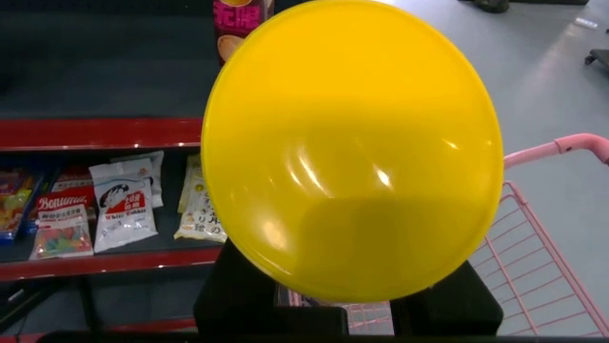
- What's the distance to the spot at (513, 140) from the camera position (cm)?
- 184.6 cm
- Between the spot at (111, 25) and the spot at (162, 128), how far is it (cm)?
- 29.7 cm
- Distance of the spot at (77, 261) from the lens (cm)?
- 72.7 cm
- Let me know whether the spot at (162, 128) is farther from the camera than 70 cm.
- no
- Estimate the camera's range to the spot at (131, 63). Use cm.
- 49.8 cm
- What's the spatial distance between the spot at (77, 261) and the spot at (90, 142) (cm)?
- 44.6 cm
